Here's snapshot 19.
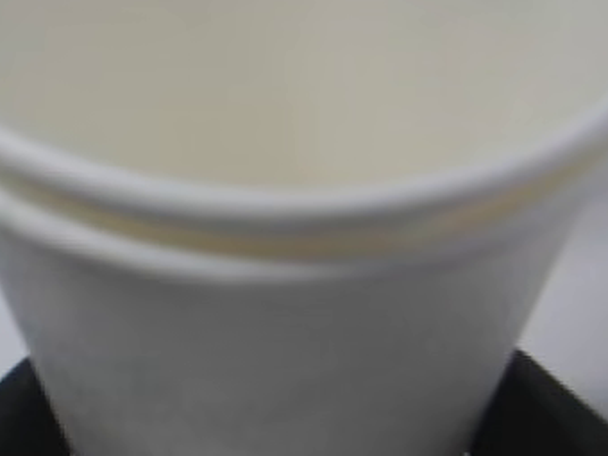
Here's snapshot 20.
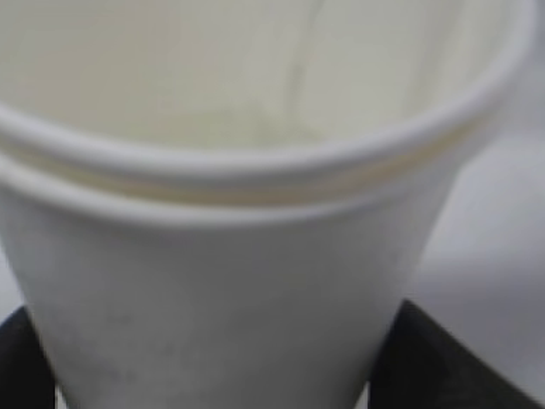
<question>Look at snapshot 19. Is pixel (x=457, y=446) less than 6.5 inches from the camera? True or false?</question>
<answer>True.</answer>
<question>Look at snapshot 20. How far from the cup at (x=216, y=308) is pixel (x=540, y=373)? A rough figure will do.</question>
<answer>6 inches.</answer>
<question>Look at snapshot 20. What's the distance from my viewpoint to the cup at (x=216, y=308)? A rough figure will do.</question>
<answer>3 inches.</answer>
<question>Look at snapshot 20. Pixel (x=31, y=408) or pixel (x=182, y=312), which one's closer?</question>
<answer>Pixel (x=182, y=312).</answer>
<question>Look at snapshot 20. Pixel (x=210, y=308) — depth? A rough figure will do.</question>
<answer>3 inches.</answer>
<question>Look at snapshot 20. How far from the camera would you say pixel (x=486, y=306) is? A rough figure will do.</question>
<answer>8 inches.</answer>
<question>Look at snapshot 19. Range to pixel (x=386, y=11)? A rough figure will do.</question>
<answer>4 inches.</answer>
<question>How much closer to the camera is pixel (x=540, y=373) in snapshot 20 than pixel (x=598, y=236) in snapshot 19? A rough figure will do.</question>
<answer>3 inches.</answer>
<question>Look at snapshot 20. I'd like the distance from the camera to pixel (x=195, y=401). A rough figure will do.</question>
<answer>4 inches.</answer>
